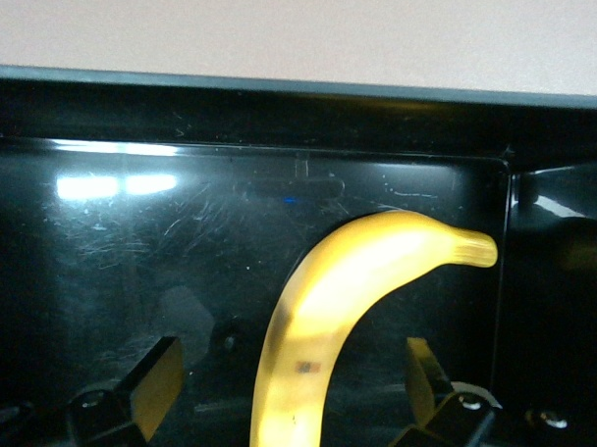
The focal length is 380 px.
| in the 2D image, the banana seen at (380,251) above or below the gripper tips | Above |
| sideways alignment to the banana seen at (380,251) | Right 39 mm |
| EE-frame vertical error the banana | Up 45 mm |
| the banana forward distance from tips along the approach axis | 15 mm |
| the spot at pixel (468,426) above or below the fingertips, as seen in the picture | Below |
